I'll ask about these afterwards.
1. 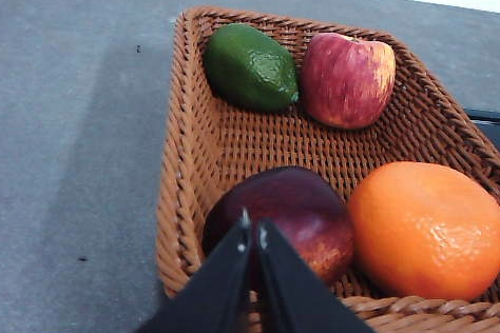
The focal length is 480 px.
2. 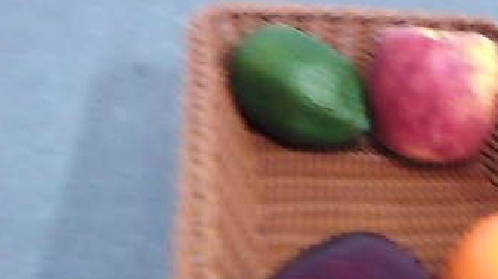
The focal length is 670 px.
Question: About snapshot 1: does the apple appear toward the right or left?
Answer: right

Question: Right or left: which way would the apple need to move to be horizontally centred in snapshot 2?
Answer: left

